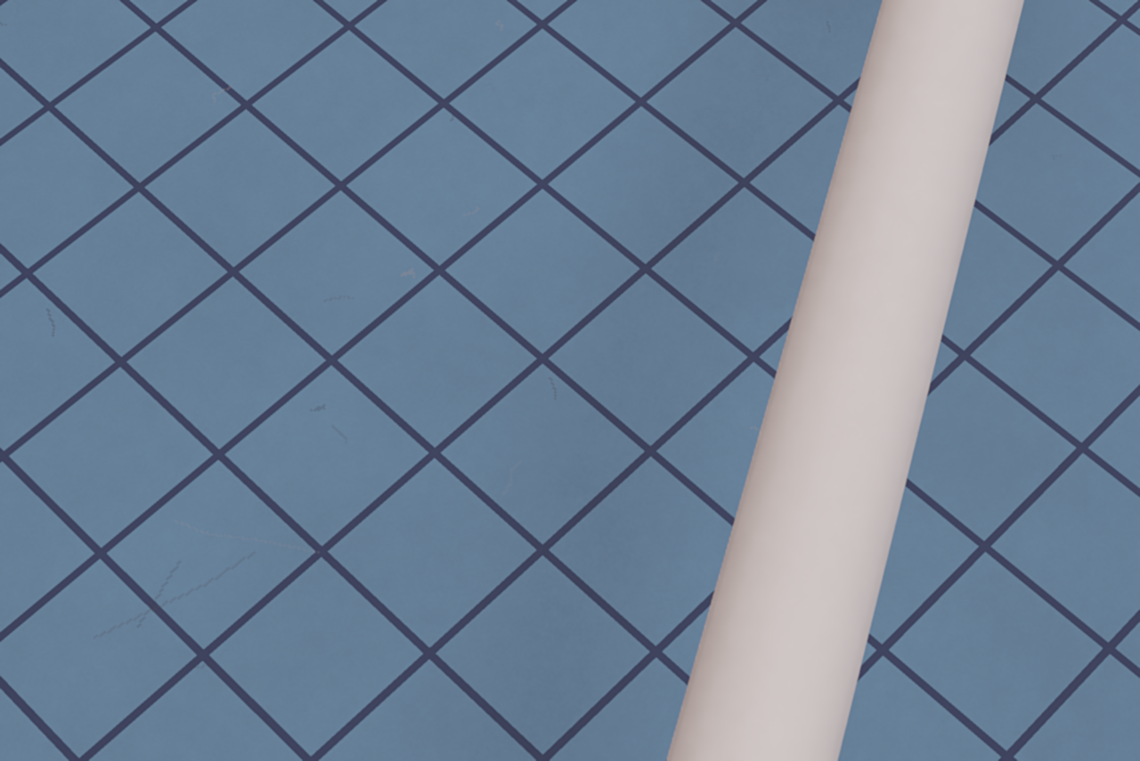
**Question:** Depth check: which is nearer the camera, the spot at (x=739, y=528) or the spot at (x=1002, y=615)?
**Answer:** spot at (x=739, y=528)

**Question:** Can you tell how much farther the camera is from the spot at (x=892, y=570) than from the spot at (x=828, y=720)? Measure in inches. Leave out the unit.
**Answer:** 9.5

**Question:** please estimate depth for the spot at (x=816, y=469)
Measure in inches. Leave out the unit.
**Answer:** 9.9

